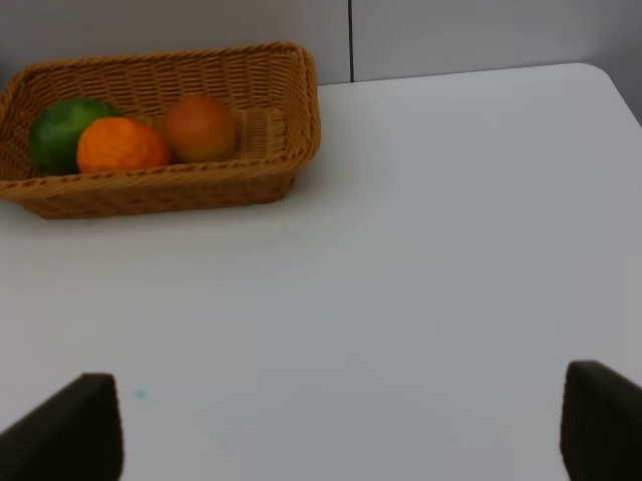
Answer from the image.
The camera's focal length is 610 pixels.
Which way is the tan basket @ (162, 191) from the fingertips, left or right, and how far?
A. 12.4 cm to the right
B. 12.4 cm to the left
Answer: B.
how far forward must the claw go to be level with the tan basket
A. 14.6 cm
B. 38.7 cm
C. 23.8 cm
Answer: B.
